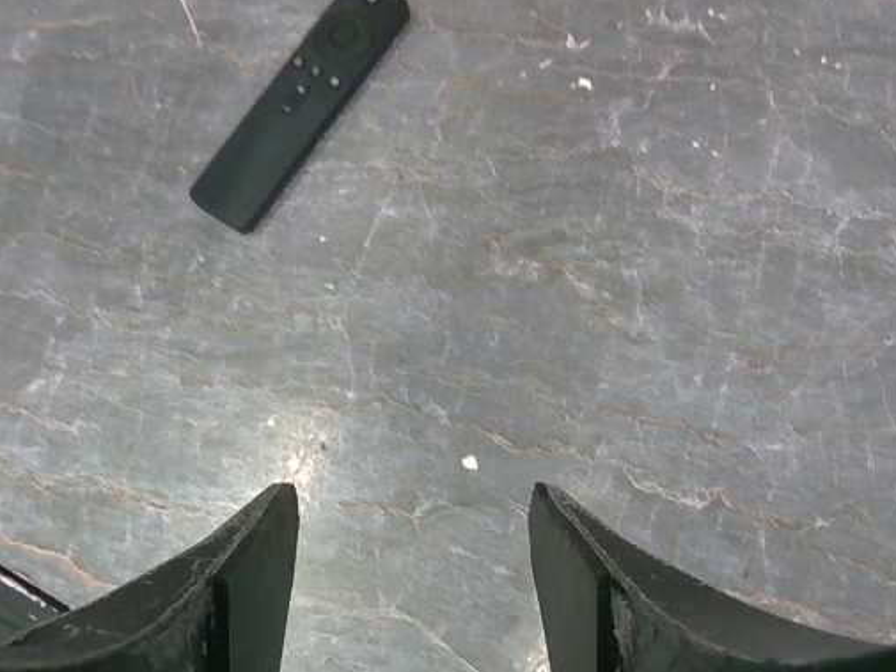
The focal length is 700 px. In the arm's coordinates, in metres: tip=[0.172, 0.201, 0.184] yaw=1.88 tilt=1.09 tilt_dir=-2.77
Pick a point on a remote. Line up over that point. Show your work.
Remote: pixel (355, 31)
Going straight down, the gripper lands at: (459, 533)
Error right in the picture: about -0.046 m
Error up in the picture: about 0.257 m
Picture right, in the arm's axes = (cos(yaw), sin(yaw)) = (cos(1.88), sin(1.88)) = (-0.304, 0.953)
Picture up, in the arm's axes = (-sin(yaw), cos(yaw)) = (-0.953, -0.304)
Move = error right * picture right + error up * picture up = -0.046 * (-0.304, 0.953) + 0.257 * (-0.953, -0.304) = (-0.231, -0.122) m
Goal = tip + move = (0.172, 0.201) + (-0.231, -0.122) = (-0.059, 0.079) m
Length of the move = sqrt((-0.231)^2 + (-0.122)^2) = 0.261 m
Lined up before moving (within 0.02 m)? 0.261 >= 0.02, so no
